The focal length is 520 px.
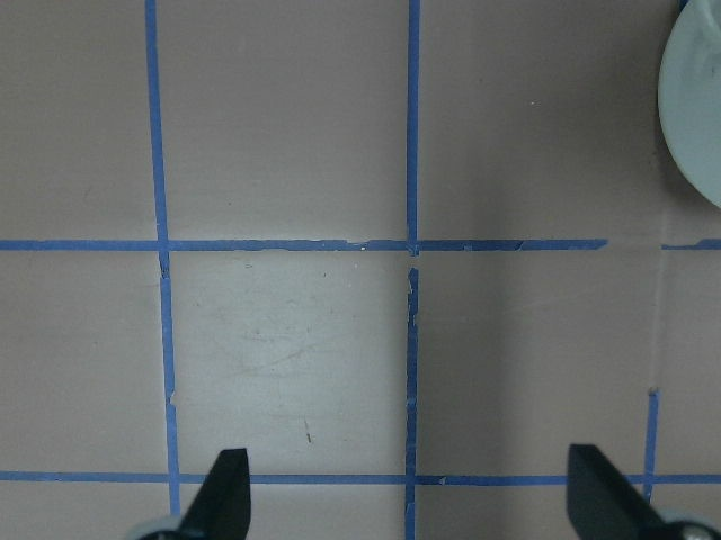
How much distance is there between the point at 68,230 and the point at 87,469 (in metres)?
0.243

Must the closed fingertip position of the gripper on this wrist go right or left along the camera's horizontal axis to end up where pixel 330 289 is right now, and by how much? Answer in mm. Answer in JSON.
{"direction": "left", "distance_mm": 44}

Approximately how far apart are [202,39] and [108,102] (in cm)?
10.4

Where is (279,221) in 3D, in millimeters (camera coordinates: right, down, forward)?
(-79, -48, 491)

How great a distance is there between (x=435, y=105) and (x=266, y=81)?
155mm

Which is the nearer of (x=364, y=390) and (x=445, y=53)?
(x=445, y=53)

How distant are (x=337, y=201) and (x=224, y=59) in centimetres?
16.3

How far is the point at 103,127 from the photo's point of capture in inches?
18.95

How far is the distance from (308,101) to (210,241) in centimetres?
15.9

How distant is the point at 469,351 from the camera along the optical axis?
1.660 feet

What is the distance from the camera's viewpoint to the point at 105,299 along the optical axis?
503 mm

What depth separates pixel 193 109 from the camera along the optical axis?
0.478 m

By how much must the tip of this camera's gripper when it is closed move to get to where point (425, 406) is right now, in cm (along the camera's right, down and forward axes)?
(4.8, 7.5, 35.4)

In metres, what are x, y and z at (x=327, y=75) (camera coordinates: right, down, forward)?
(-0.033, -0.178, 0.473)

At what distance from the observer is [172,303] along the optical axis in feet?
1.650

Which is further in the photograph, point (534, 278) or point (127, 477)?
point (127, 477)

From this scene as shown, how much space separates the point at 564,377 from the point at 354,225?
25.2 centimetres

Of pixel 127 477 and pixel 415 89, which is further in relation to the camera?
pixel 127 477

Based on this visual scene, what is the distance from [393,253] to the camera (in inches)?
19.45

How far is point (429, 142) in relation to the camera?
48.0 cm

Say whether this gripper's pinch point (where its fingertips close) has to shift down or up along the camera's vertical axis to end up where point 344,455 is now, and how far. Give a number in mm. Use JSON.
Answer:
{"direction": "down", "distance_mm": 125}

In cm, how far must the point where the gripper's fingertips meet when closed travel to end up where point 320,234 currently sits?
34.9

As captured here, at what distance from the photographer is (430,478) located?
52.4 cm

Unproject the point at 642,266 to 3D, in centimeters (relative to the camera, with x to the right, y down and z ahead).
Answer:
(26.4, -0.6, 49.3)

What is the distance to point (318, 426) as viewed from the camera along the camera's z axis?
518 mm
